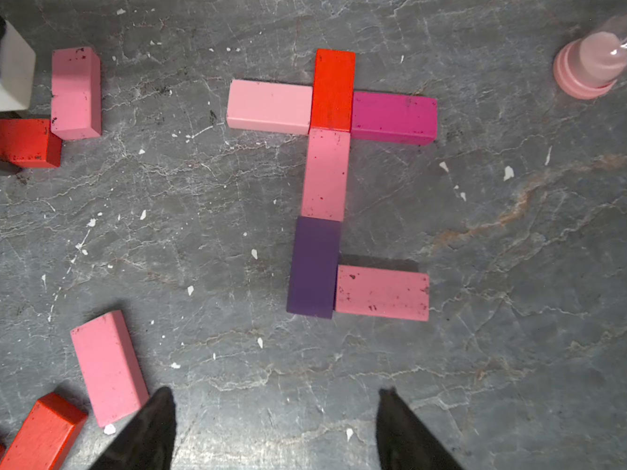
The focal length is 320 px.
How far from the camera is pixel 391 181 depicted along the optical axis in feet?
0.78

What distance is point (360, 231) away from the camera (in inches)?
9.13

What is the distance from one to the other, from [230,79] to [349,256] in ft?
0.51

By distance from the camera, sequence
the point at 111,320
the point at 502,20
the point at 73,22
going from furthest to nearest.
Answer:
the point at 502,20
the point at 73,22
the point at 111,320

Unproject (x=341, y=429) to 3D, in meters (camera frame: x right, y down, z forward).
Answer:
(0.017, 0.119, 0.214)

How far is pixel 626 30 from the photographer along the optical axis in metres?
0.23

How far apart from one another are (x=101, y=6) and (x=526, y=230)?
1.198 ft

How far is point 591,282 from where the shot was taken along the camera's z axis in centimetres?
24.6

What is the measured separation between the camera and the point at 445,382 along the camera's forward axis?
226 millimetres

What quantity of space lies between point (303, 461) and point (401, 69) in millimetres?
272

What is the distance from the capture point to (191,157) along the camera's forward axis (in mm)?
225

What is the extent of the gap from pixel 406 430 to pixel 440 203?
7.38 inches

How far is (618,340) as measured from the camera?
0.798ft

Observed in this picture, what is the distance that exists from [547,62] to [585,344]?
0.653 ft

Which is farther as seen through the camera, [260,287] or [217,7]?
[217,7]

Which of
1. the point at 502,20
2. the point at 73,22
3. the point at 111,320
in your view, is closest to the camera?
the point at 111,320

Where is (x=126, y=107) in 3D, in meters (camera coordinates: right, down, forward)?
(-0.144, -0.091, 0.224)

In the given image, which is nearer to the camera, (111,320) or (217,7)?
(111,320)

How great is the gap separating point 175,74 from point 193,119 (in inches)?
1.52

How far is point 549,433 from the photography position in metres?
0.23

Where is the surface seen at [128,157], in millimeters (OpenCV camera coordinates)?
(-139, -54, 220)

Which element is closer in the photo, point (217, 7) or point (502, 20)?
point (217, 7)

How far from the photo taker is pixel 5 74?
124mm
